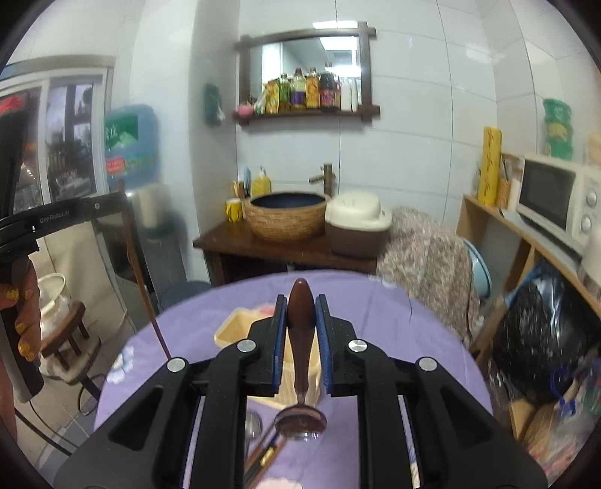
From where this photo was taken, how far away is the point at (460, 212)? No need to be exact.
That's 103 cm.
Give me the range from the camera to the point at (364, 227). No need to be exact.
72 cm or so.
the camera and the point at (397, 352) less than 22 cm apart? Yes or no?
no
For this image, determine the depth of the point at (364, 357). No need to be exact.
7 cm or so.
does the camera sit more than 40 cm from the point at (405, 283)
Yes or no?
yes
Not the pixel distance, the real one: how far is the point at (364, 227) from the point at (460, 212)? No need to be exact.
74 cm
